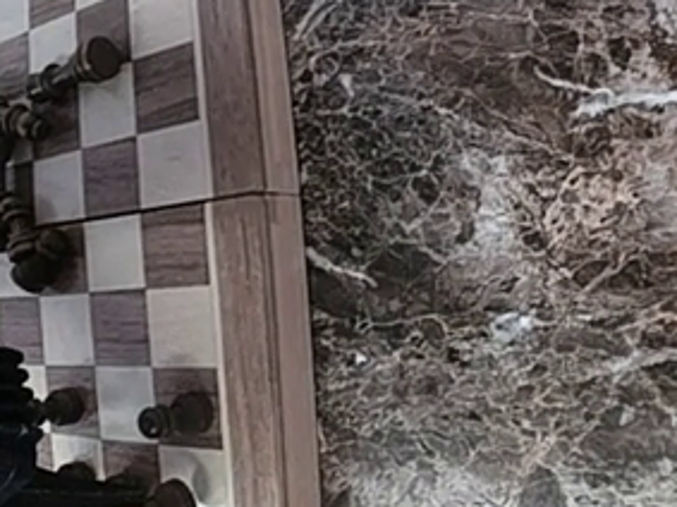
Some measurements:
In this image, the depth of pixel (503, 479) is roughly ten inches.
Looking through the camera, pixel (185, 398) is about eleven inches away.
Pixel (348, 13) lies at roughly eleven inches from the camera.
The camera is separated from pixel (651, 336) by nine inches.
